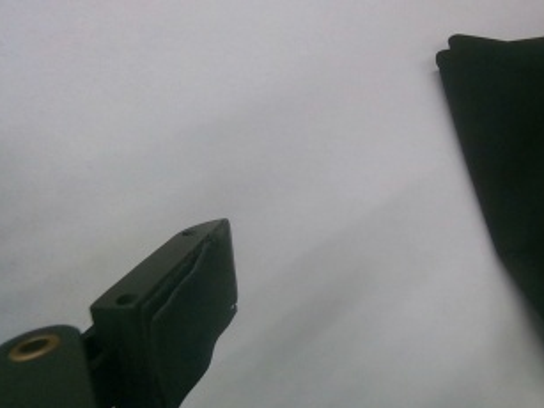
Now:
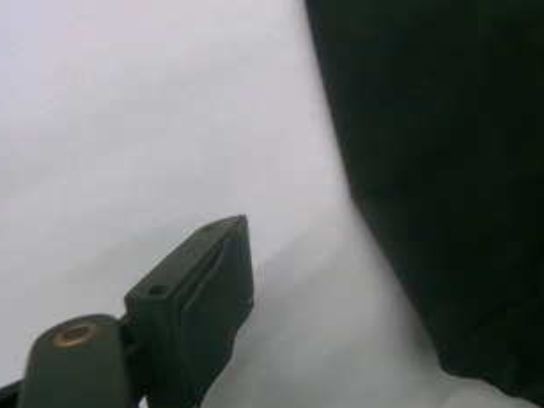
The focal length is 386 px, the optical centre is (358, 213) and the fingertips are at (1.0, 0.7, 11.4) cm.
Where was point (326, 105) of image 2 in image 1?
[470, 183]
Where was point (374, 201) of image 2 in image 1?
[521, 260]
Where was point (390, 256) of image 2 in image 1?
[542, 309]
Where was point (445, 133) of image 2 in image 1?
out of view
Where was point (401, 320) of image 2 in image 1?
out of view
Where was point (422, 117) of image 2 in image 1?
out of view
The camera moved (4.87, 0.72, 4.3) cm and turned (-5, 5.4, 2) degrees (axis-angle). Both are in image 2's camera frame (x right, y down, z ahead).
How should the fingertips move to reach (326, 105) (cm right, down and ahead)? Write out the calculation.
Same point in image 1: (470, 183)
Lens distortion: small
With the camera's turn undone = (470, 183) rotated by (5, -5.4, -2) degrees = (431, 147)
Disparity in x = 431 - 326 = 105 px
Pixels from centre = 431 - 358 = 73 px
Depth = (focal length * move right - pixels from centre * move ahead) / disparity = (386 * 4.87 - 73 * 4.3) / 105 = (1879.82 - 313.9) / 105 = 1565.92 / 105 = 14.9 cm
Right of the camera = (x - centre x) * depth / focal length = (326 - 358) * 14.9 / 386 = -1.2 cm
Down from the camera = (y - centre y) * depth / focal length = (105 - 213) * 14.9 / 386 = -4.2 cm
Offset = (right, down, depth) - fingertips = (-1.2, -4.2, 14.9) - (1.0, 0.7, 11.4) = (-2.2, -4.9, 3.5) cm
If I closed now, would that point be between the fingertips? no
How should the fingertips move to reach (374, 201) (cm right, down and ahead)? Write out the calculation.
Same point in image 1: (521, 260)
Lens distortion: small
With the camera's turn undone = (521, 260) rotated by (5, -5.4, -2) degrees = (480, 220)
Disparity in x = 480 - 374 = 106 px
Pixels from centre = 480 - 358 = 122 px
Depth = (focal length * move right - pixels from centre * move ahead) / disparity = (386 * 4.87 - 122 * 4.3) / 106 = (1879.82 - 524.6) / 106 = 1355.22 / 106 = 12.8 cm
Right of the camera = (x - centre x) * depth / focal length = (374 - 358) * 12.8 / 386 = 0.5 cm
Down from the camera = (y - centre y) * depth / focal length = (201 - 213) * 12.8 / 386 = -0.4 cm
Offset = (right, down, depth) - fingertips = (0.5, -0.4, 12.8) - (1.0, 0.7, 11.4) = (-0.5, -1.1, 1.4) cm
If I closed now, would that point be between the fingertips? no
